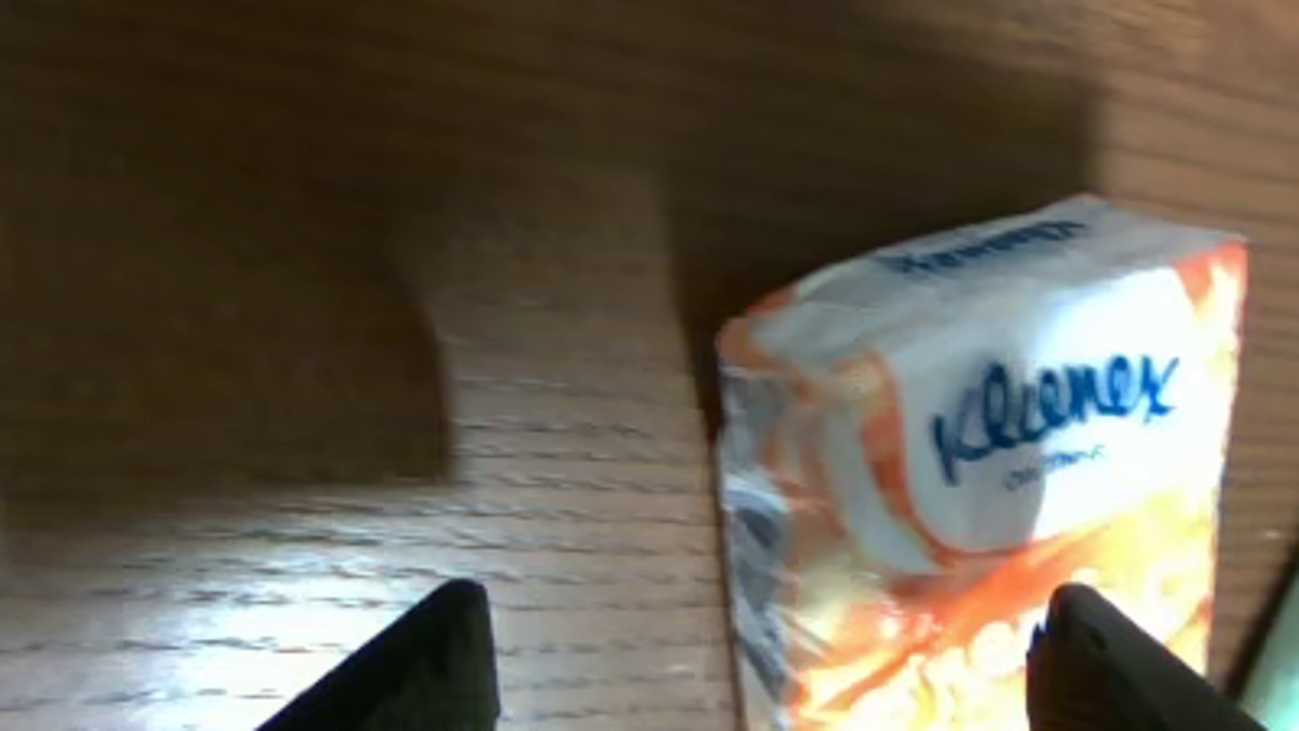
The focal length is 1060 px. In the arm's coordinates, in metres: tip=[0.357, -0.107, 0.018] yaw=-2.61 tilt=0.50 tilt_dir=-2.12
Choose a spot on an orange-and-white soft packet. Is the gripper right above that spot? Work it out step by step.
Orange-and-white soft packet: at (982, 384)
Spot straight below the gripper: (639, 512)
Error right in the image ≈ 0.023 m
Error up in the image ≈ 0.023 m
Image right, in the arm's axes = (cos(yaw), sin(yaw)) = (cos(-2.61), sin(-2.61)) = (-0.862, -0.507)
Image up, in the arm's axes = (-sin(yaw), cos(yaw)) = (0.507, -0.862)
Move = error right × image right + error up × image up = 0.023 × (-0.862, -0.507) + 0.023 × (0.507, -0.862) = (-0.008, -0.031) m
Goal = tip + move = (0.357, -0.107) + (-0.008, -0.031) = (0.349, -0.138) m
Length of the move = √((-0.008)² + (-0.031)²) = 0.032 m
Lined up (within 0.02 m)? 0.032 ≥ 0.02, so no
